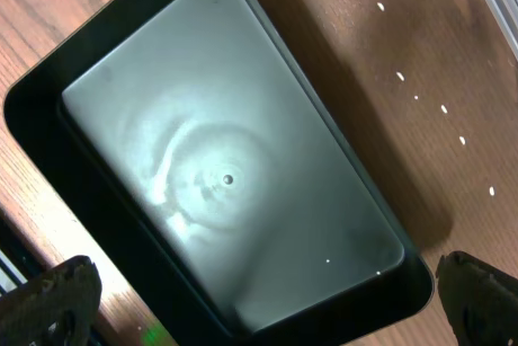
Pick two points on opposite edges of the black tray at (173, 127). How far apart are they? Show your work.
Actual span ≈ 18.7 cm
Edge pixels: (105, 251), (324, 110)
Apparent span = √((324 - 105)² + (251 - 110)²) = 260 px
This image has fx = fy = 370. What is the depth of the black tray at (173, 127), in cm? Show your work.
Distance from the camera = focal length × actual span / apparent span = 370 × 18.7 / 260 = 26.6 cm
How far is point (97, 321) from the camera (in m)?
0.333
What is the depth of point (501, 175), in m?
0.248
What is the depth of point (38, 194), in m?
0.307
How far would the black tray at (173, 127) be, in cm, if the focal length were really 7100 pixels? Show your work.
Distance from the camera = focal length × actual span / apparent span = 7100 × 18.7 / 260 = 510.7 cm
